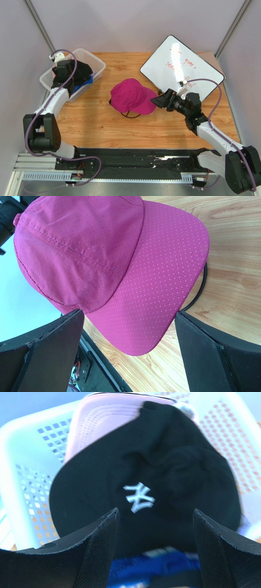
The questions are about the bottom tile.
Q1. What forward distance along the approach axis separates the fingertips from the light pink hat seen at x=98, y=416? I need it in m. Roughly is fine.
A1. 0.14

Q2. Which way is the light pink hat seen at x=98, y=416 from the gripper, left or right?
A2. left

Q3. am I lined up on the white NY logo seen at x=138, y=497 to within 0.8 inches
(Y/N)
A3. N.

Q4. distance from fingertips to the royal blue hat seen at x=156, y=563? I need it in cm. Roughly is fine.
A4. 9

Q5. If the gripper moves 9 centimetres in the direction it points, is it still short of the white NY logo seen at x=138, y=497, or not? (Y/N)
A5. N.

